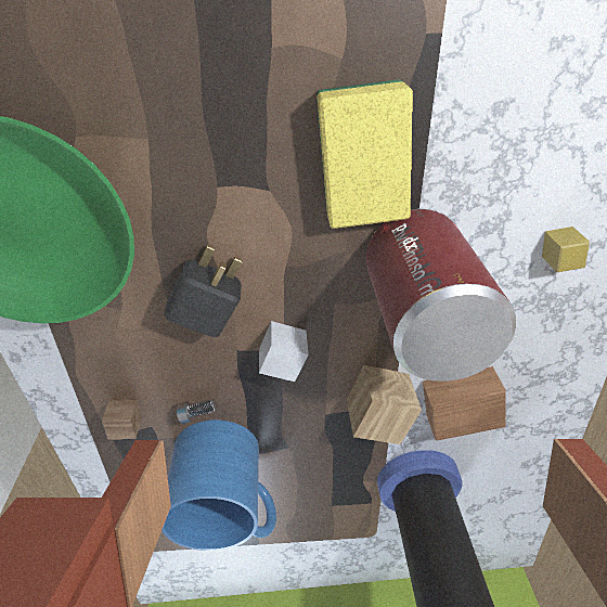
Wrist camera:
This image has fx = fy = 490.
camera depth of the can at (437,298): 27.7 centimeters.
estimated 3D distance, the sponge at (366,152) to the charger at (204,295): 15.0 centimeters.
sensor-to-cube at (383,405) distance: 41.7 centimeters.
